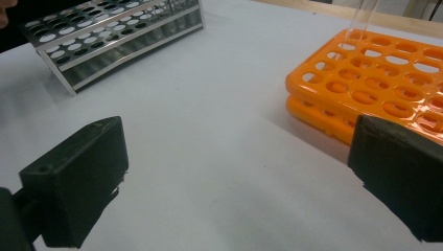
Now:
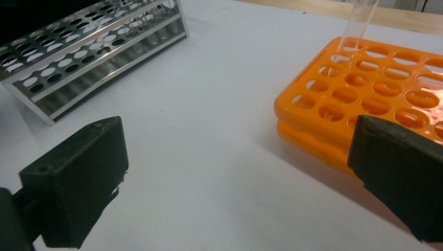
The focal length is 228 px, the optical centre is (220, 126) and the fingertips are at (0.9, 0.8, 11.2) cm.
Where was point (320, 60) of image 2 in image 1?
[328, 46]
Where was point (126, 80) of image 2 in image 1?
[145, 61]
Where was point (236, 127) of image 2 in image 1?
[247, 103]
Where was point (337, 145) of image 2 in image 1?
[342, 117]
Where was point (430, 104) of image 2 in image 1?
[428, 83]
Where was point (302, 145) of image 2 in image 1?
[309, 119]
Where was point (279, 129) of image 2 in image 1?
[288, 104]
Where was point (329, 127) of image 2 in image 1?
[335, 98]
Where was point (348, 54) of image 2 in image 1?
[353, 43]
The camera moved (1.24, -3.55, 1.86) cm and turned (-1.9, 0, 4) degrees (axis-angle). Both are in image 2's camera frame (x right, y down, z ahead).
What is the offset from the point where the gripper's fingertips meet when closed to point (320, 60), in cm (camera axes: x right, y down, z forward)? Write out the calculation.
Same point in image 1: (328, 46)
Lens distortion: small
Corrected for the turn = (328, 46) rotated by (1.9, 0, -4) degrees = (323, 30)
Shift in y = 30 - 60 = -30 px
Pixels from centre = 30 - 126 = -96 px
Depth = (focal length * move down - pixels from centre * move ahead) / shift = (228 * (-3.55) - (-96) * 1.86) / (-30) = (-809.4 - (-178.56)) / (-30) = -630.84 / (-30) = 21.0 cm
Right of the camera = (x - centre x) * depth / focal length = (320 - 220) * 21.0 / 228 = 9.2 cm
Down from the camera = (y - centre y) * depth / focal length = (60 - 126) * 21.0 / 228 = -6.1 cm
From the fingertips = (right, down, depth) - fingertips = (9.2, -6.1, 21.0) - (0.9, 0.8, 11.2) = (8.3, -6.9, 9.8) cm
Is that point where the fingertips would close? no
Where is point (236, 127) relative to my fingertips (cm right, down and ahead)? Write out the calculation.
Same point in image 1: (247, 103)
Lens distortion: small
Corrected for the turn = (247, 103) rotated by (1.9, 0, -4) degrees = (245, 94)
Shift in y = 94 - 127 = -33 px
Pixels from centre = 94 - 126 = -32 px
Depth = (focal length * move down - pixels from centre * move ahead) / shift = (228 * (-3.55) - (-32) * 1.86) / (-33) = (-809.4 - (-59.52)) / (-33) = -749.88 / (-33) = 22.7 cm
Right of the camera = (x - centre x) * depth / focal length = (236 - 220) * 22.7 / 228 = 1.6 cm
Down from the camera = (y - centre y) * depth / focal length = (127 - 126) * 22.7 / 228 = 0.1 cm
From the fingertips = (right, down, depth) - fingertips = (1.6, 0.1, 22.7) - (0.9, 0.8, 11.2) = (0.7, -0.7, 11.5) cm
Is that point where the fingertips would close? no
